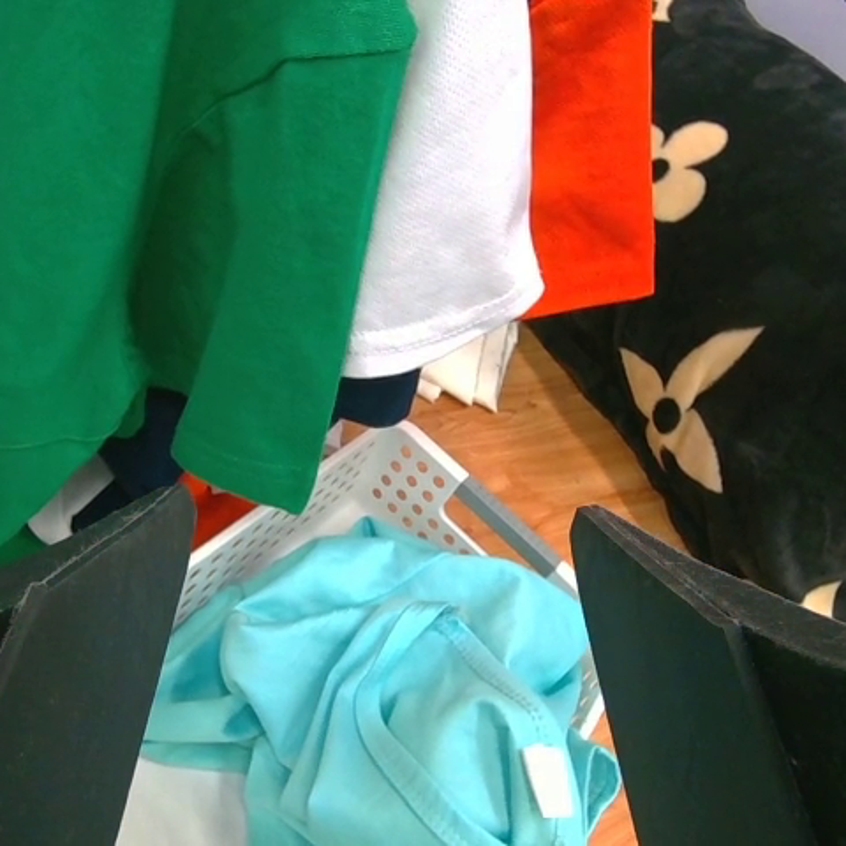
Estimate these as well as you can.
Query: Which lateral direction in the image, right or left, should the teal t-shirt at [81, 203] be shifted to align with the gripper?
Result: Right.
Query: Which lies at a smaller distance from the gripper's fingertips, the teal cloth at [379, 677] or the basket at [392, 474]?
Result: The teal cloth.
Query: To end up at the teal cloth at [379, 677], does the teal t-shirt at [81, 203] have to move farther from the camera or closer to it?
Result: Farther.
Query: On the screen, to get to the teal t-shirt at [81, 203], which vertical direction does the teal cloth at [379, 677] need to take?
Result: Up.
